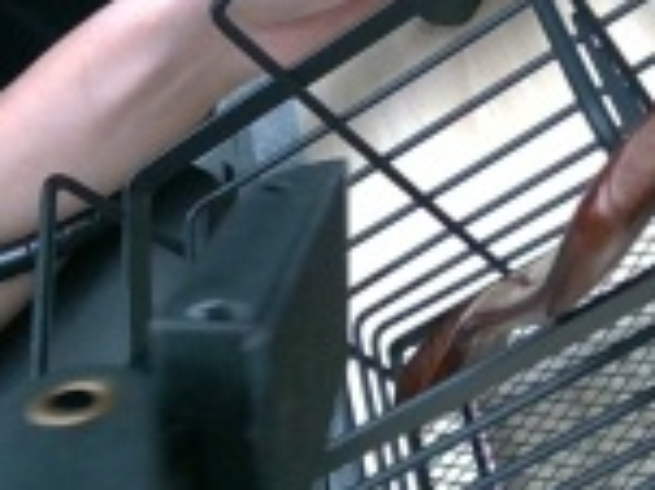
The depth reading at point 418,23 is 0.359 m.
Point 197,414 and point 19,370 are 0.298 m apart.
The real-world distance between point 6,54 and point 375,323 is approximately 1.053 m.
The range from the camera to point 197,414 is 0.075 m.
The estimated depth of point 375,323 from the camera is 0.313 m.
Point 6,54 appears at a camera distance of 1.244 m.
